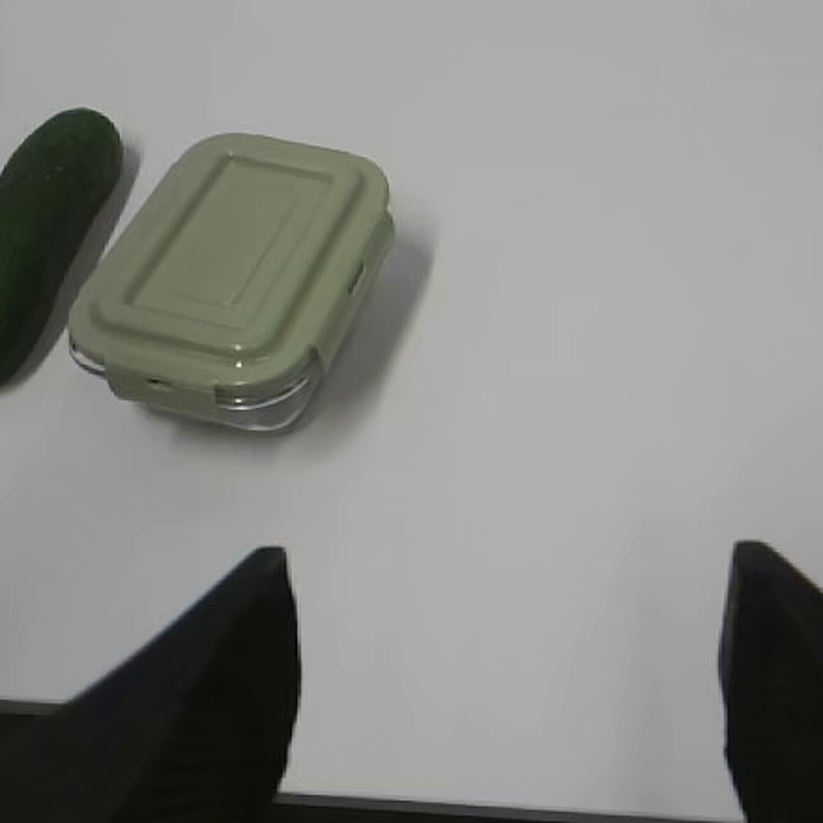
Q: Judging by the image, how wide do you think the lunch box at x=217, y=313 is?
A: About 97 millimetres
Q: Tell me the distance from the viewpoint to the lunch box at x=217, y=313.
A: About 348 millimetres
